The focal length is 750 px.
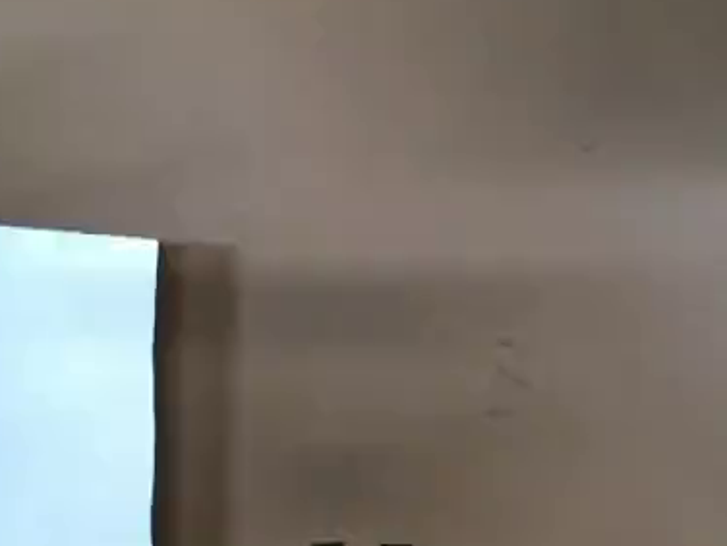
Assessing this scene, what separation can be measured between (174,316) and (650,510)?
0.718 feet

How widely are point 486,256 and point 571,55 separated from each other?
0.271 ft

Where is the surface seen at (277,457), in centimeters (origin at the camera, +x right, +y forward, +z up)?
(-3.8, 33.0, -8.2)

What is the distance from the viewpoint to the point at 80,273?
1.167ft

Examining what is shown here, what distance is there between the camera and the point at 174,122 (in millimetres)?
342

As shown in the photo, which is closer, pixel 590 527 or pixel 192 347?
pixel 590 527

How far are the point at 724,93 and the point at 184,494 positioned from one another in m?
0.283

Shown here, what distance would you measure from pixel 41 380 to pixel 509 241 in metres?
0.233

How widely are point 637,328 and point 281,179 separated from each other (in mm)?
159

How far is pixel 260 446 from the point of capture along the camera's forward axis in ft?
1.092

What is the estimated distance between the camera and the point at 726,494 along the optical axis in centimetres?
26.9

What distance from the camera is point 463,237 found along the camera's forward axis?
0.984ft

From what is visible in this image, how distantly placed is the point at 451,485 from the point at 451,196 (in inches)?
4.65

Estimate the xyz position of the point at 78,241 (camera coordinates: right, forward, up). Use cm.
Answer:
(-13.1, 35.5, 1.4)

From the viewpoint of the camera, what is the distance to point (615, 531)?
0.927ft

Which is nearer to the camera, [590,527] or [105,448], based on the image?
[590,527]

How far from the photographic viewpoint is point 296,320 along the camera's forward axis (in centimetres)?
32.5

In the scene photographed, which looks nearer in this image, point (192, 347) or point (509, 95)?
point (509, 95)

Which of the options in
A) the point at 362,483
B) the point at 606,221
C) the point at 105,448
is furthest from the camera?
the point at 105,448

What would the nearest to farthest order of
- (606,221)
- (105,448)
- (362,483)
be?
(606,221) → (362,483) → (105,448)

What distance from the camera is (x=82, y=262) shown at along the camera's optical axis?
35.5 cm

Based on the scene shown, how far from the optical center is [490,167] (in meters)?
0.296

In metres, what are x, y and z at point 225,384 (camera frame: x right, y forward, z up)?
(-0.062, 0.338, -0.050)
